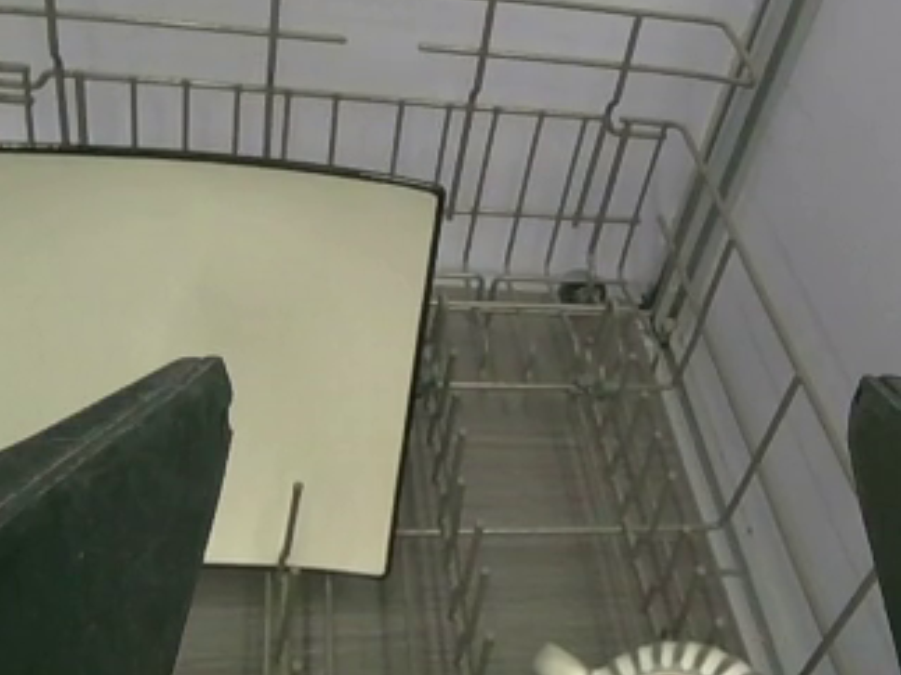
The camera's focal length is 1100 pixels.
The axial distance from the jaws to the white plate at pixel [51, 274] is 185 mm.
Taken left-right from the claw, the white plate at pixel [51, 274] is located 194 mm to the left.
